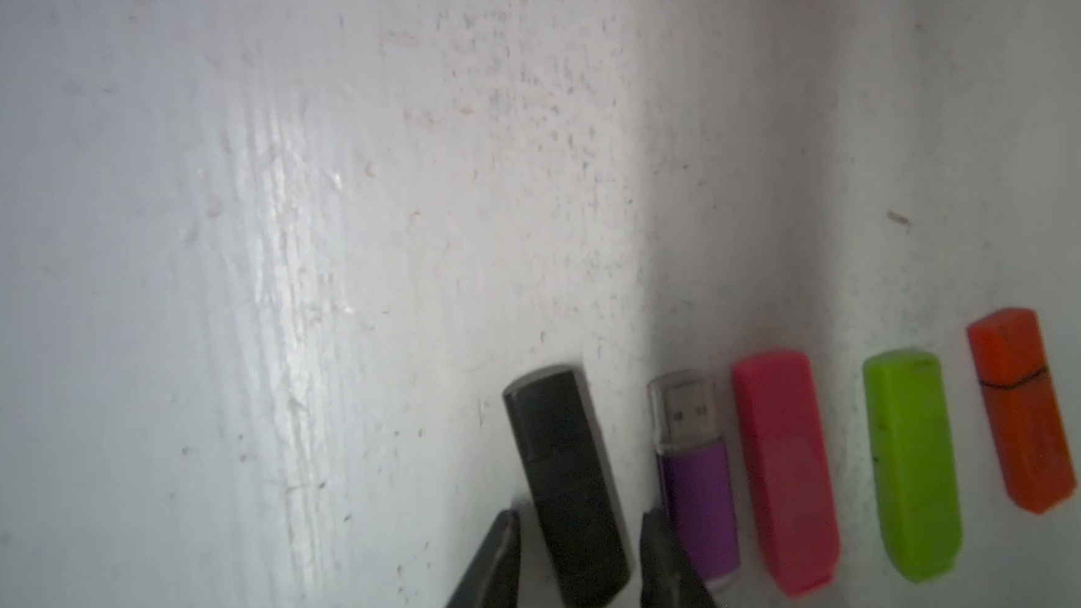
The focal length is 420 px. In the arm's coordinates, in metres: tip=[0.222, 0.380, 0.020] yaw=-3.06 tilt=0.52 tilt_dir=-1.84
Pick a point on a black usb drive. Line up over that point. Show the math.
Black usb drive: at (566, 487)
Going straight down, the gripper lands at: (582, 533)
Offset right in the image ≈ -0.004 m
Offset up in the image ≈ 0.010 m
Image right, in the arm's axes = (cos(yaw), sin(yaw)) = (cos(-3.06), sin(-3.06)) = (-0.997, -0.082)
Image up, in the arm's axes = (-sin(yaw), cos(yaw)) = (0.082, -0.997)
Move = offset right * image right + offset up * image up = -0.004 * (-0.997, -0.082) + 0.010 * (0.082, -0.997) = (0.005, -0.010) m
New position = tip + move = (0.222, 0.380) + (0.005, -0.010) = (0.227, 0.370) m
Length of the move = sqrt(0.005^2 + (-0.010)^2) = 0.011 m
Lined up before the move (within 0.02 m)? 0.011 < 0.02, so yes
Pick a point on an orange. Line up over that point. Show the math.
Orange: at (1020, 408)
Going straight down, the gripper lands at: (582, 533)
Offset right in the image ≈ 0.125 m
Offset up in the image ≈ 0.023 m
Image right, in the arm's axes = (cos(yaw), sin(yaw)) = (cos(-3.06), sin(-3.06)) = (-0.997, -0.082)
Image up, in the arm's axes = (-sin(yaw), cos(yaw)) = (0.082, -0.997)
Move = offset right * image right + offset up * image up = 0.125 * (-0.997, -0.082) + 0.023 * (0.082, -0.997) = (-0.123, -0.033) m
New position = tip + move = (0.222, 0.380) + (-0.123, -0.033) = (0.099, 0.347) m
Length of the move = sqrt((-0.123)^2 + (-0.033)^2) = 0.127 m
Lined up before the move (within 0.02 m)? 0.127 >= 0.02, so no
